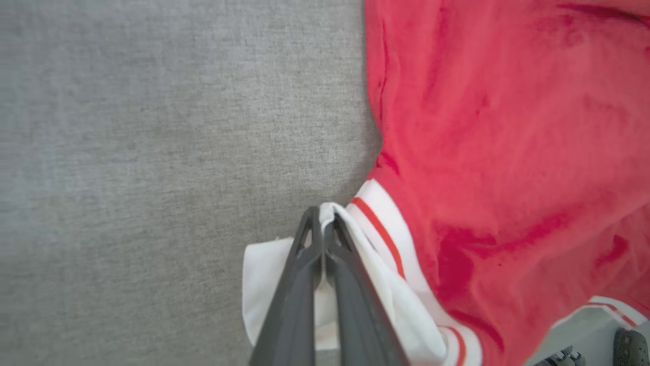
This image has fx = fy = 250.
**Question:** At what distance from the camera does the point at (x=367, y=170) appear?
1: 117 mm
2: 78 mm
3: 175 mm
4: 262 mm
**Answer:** 1

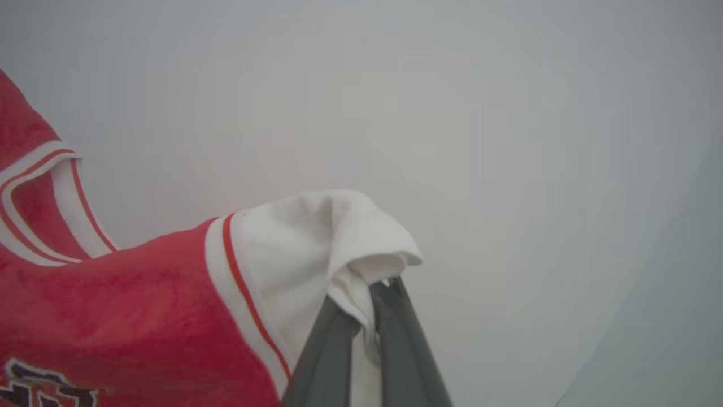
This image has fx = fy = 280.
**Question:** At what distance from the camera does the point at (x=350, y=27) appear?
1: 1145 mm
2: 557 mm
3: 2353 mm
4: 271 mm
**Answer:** 4

